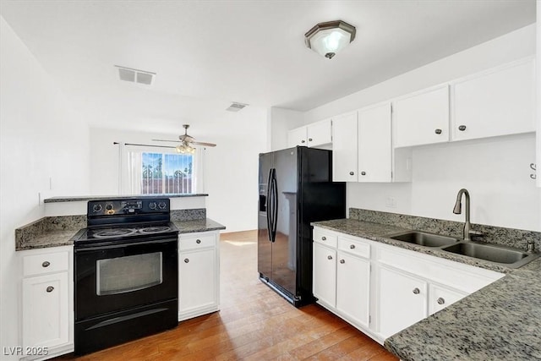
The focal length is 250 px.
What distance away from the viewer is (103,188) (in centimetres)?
539

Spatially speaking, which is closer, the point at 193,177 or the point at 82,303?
the point at 82,303

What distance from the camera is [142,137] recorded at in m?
5.73

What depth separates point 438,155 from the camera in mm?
2279

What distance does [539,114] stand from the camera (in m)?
1.24

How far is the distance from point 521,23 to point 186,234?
3.08 m

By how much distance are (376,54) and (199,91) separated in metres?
1.97

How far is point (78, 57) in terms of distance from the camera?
223 centimetres

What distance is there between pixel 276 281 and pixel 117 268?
5.78 feet

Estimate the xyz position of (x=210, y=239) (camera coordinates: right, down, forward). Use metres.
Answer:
(-0.61, 0.60, 2.59)

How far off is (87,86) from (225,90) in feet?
5.16

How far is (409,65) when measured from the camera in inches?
94.1

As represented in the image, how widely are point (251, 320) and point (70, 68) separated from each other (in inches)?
118

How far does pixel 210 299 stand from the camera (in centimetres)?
262

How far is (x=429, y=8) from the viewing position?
1603mm

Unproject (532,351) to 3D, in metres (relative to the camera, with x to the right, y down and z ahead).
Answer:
(0.69, 0.45, 0.67)

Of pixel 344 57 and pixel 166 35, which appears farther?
pixel 344 57

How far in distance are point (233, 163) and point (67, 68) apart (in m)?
4.41

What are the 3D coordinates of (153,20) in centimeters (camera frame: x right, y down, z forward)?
(-79, -108, 172)

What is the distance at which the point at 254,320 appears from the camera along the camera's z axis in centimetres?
251

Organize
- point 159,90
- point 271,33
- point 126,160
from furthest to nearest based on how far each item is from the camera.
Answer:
point 126,160 > point 159,90 > point 271,33

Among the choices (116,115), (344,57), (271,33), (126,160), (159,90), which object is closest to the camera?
(271,33)

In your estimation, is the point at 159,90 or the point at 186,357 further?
the point at 159,90
